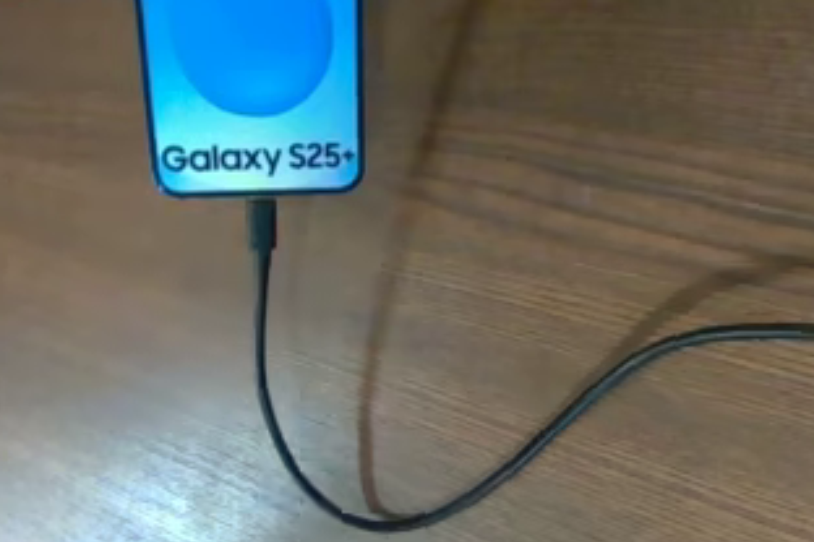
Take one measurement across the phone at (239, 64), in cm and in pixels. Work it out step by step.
Physical span: about 7.3 cm
Edge pixels: (144, 68), (361, 59)
Apparent span = sqrt((361 - 144)^2 + (68 - 59)^2) = 217 px
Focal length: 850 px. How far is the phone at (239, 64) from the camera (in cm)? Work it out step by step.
Distance from the camera = focal length * physical span / apparent span = 850 * 7.3 / 217 = 28.6 cm
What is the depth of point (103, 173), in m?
0.442
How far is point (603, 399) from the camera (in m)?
0.291
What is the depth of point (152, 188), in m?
0.420
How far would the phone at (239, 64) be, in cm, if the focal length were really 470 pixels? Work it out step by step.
Distance from the camera = focal length * physical span / apparent span = 470 * 7.3 / 217 = 15.8 cm
